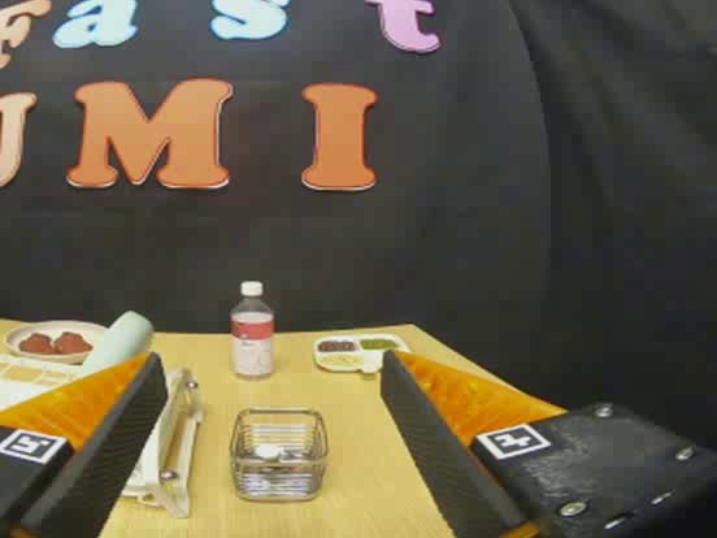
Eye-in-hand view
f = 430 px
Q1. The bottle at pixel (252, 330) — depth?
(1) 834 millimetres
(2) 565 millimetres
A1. 2

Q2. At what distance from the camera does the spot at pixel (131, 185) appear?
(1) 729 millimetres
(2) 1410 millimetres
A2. 1

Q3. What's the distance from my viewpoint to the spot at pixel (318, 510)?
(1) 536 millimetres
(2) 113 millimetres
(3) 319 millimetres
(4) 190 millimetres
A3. 3

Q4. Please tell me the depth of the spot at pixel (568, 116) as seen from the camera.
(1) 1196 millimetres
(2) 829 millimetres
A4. 2

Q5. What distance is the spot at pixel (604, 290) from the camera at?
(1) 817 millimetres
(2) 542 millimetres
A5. 1

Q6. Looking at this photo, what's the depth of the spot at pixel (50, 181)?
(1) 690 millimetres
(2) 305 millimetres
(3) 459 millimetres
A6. 1

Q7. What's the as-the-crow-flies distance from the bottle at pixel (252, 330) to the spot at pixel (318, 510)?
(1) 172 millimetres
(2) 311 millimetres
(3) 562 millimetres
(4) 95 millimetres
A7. 2

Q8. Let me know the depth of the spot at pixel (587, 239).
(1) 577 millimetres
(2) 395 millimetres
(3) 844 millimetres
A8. 3

